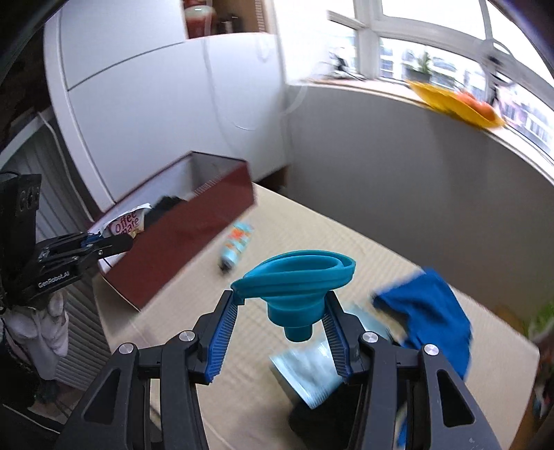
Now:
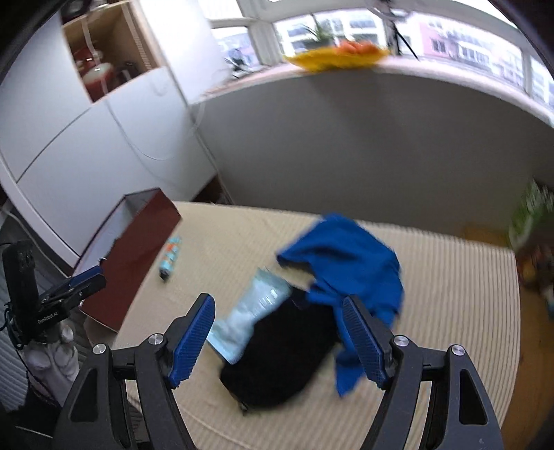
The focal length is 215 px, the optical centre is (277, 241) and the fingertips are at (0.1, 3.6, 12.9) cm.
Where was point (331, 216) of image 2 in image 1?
[430, 271]
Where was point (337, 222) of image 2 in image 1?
[435, 279]
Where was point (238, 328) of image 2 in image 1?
[325, 369]
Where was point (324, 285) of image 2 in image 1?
[417, 343]
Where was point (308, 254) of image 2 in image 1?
[408, 306]
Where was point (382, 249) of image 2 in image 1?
[464, 319]
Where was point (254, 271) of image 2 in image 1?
[346, 303]
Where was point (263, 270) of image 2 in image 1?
[357, 307]
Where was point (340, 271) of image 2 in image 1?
[431, 331]
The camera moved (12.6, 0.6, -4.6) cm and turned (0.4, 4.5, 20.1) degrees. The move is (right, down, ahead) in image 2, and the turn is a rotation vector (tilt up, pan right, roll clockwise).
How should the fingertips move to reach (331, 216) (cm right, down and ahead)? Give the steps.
In image 1: (430, 271)
Lens distortion: too large to triangulate
Estimated depth ~ 32.0 cm
Right of the camera ~ 8.2 cm
Down from the camera ~ -3.8 cm
From the fingertips = (right, down, depth) - fingertips = (8.2, -3.8, 32.0) - (0.1, 3.6, 12.9) = (8.1, -7.4, 19.1) cm
If I closed now, would that point be between the fingertips? no
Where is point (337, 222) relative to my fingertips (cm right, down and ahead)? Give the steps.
In image 1: (435, 279)
Lens distortion: too large to triangulate
Estimated depth ~ 30.6 cm
Right of the camera ~ 8.7 cm
Down from the camera ~ -2.8 cm
From the fingertips = (right, down, depth) - fingertips = (8.7, -2.8, 30.6) - (0.1, 3.6, 12.9) = (8.6, -6.4, 17.7) cm
If I closed now, would that point be between the fingertips? no
